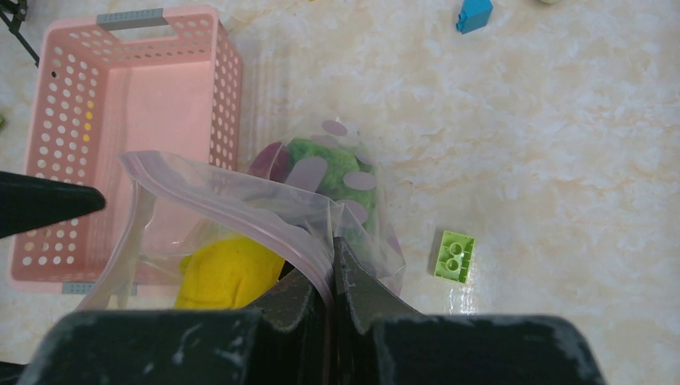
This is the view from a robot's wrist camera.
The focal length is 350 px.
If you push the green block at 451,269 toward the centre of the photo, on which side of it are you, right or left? Right.
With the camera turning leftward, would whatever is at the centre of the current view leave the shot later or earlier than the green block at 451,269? Later.
